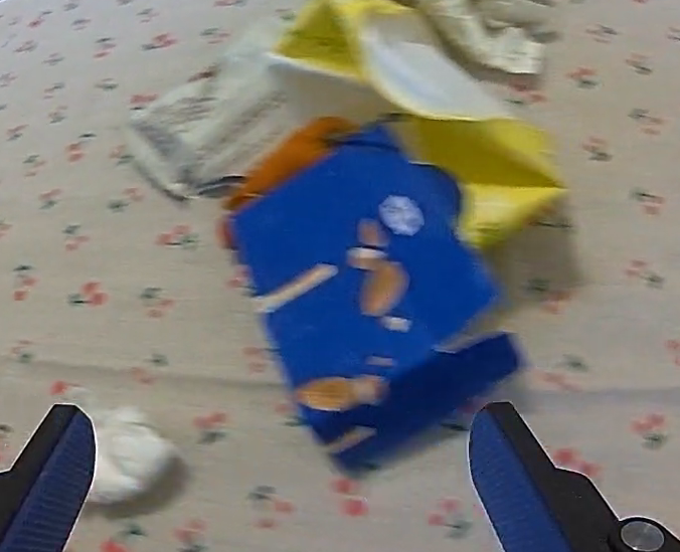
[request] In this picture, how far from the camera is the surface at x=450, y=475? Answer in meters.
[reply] about 0.189 meters
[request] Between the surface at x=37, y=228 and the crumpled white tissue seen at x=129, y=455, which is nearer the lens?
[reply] the crumpled white tissue seen at x=129, y=455
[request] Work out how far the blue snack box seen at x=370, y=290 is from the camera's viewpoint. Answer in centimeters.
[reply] about 19.4 centimeters
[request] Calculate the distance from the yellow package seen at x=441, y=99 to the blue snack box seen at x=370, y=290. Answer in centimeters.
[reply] about 6.3 centimeters
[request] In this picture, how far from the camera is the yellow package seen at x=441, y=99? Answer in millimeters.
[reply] about 184 millimeters
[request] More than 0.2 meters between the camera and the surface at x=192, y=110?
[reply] yes
